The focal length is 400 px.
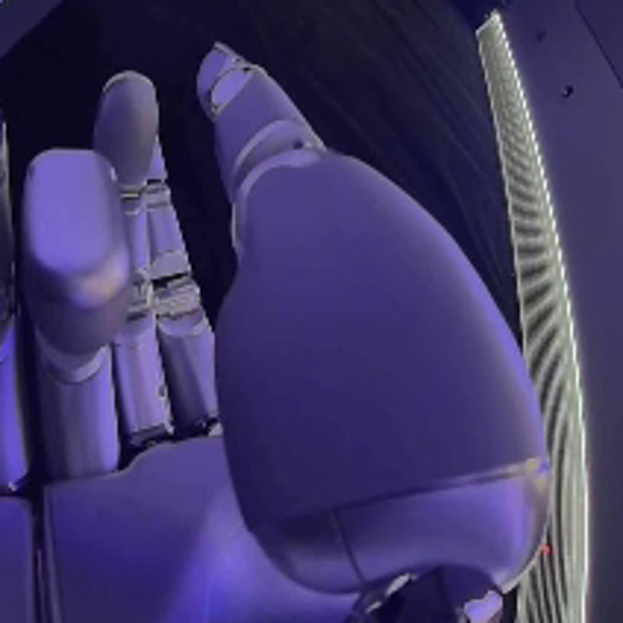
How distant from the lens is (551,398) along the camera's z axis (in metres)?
1.282

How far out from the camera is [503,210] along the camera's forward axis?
1732mm

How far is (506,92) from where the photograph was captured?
6.762 feet

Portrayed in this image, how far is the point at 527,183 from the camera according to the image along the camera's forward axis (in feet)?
5.652

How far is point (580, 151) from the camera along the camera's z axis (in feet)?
5.047

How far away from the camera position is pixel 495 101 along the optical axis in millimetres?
2113

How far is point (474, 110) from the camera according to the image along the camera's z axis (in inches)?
74.58

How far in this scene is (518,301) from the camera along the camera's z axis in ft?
5.087

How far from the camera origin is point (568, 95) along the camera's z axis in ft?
5.546
